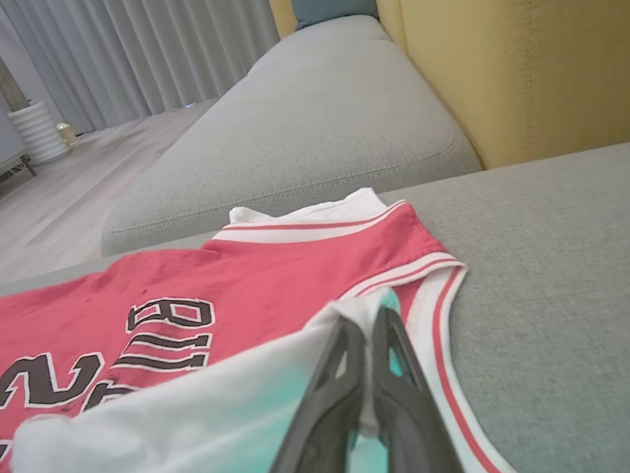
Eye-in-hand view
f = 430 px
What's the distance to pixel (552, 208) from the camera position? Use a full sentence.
From where the picture was taken, pixel (552, 208) is about 27.1 centimetres away.
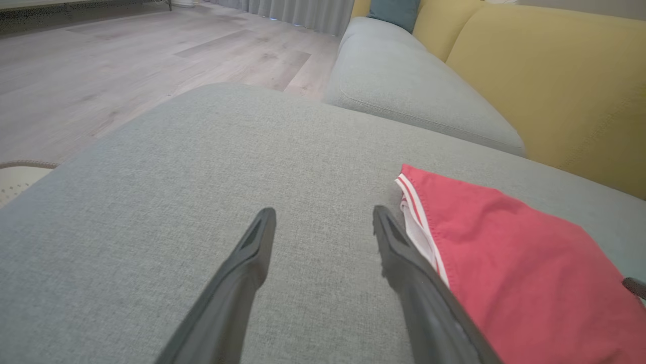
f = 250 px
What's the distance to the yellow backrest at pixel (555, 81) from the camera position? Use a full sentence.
From where the picture was taken, the yellow backrest at pixel (555, 81) is about 64.8 centimetres away.
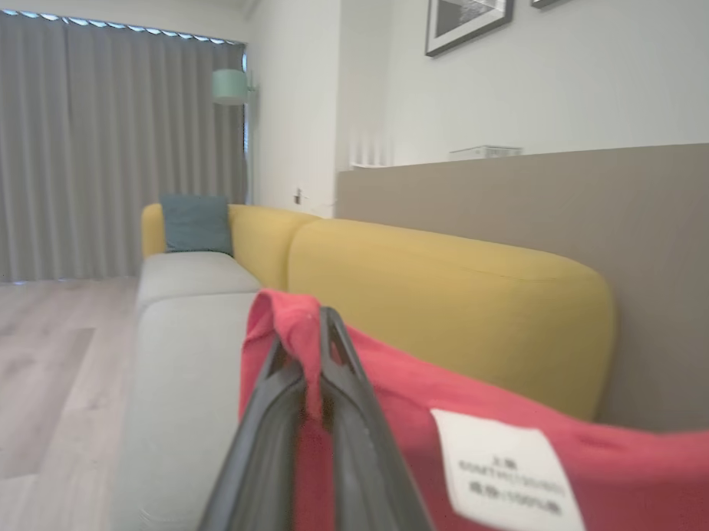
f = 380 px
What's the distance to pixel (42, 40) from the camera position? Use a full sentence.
From where the picture was taken, pixel (42, 40) is about 265.2 centimetres away.
